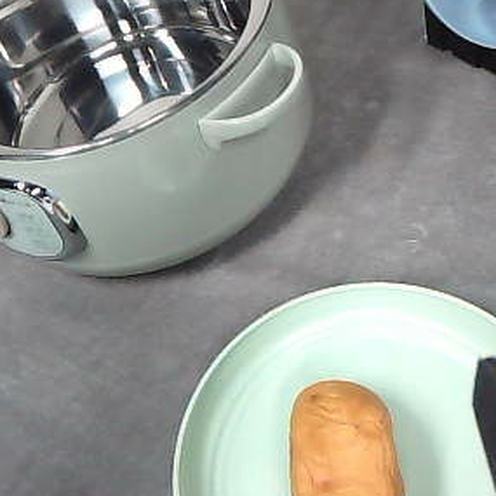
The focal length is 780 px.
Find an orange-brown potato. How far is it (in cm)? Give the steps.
Pixel: (348, 477)
Opposite edges: (292, 482), (399, 471)
Size in pixels = √((399 − 292)² + (482 − 471)²) = 108 px
True size ≈ 4.9 cm
Distance from the camera = focal length × true size ÷ size in pixels = 780 × 4.9 ÷ 108 = 35.4 cm
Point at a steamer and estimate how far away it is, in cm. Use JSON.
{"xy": [160, 183], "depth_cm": 45.0}
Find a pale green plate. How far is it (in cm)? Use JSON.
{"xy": [246, 428], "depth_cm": 43.2}
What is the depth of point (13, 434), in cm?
48.3
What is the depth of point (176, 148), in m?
0.440
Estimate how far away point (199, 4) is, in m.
0.573
